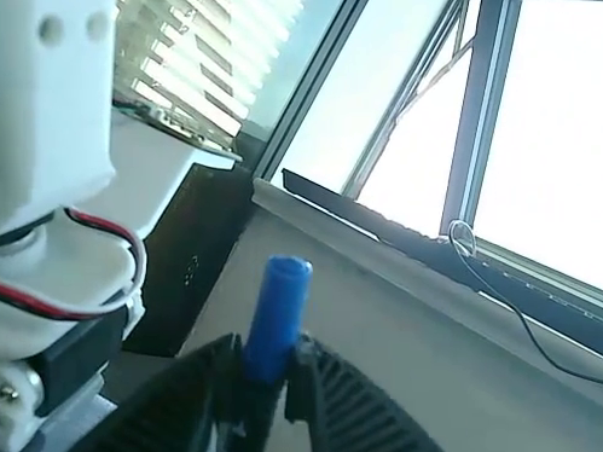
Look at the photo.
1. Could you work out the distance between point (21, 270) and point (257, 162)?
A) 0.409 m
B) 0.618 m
B)
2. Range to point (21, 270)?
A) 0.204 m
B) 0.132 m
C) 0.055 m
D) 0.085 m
B)
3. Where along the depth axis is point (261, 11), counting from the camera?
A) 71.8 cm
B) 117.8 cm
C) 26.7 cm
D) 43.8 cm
A)
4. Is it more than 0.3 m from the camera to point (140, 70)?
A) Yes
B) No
A)
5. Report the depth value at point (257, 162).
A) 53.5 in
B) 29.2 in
B)
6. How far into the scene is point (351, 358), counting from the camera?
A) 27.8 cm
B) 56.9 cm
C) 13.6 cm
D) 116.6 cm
B)
